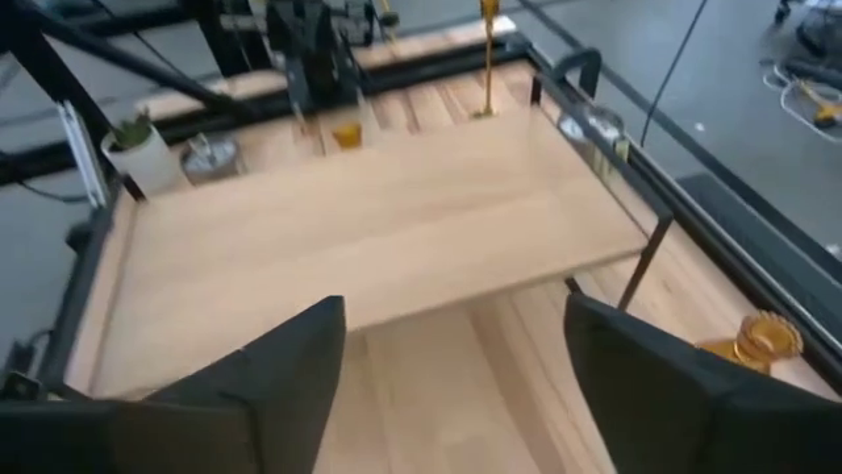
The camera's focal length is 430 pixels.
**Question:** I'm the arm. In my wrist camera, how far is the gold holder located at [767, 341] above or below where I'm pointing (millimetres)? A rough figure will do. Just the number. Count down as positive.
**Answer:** 125

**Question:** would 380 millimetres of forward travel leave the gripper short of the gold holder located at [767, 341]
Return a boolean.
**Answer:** False

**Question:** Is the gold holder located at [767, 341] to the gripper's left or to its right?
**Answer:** right

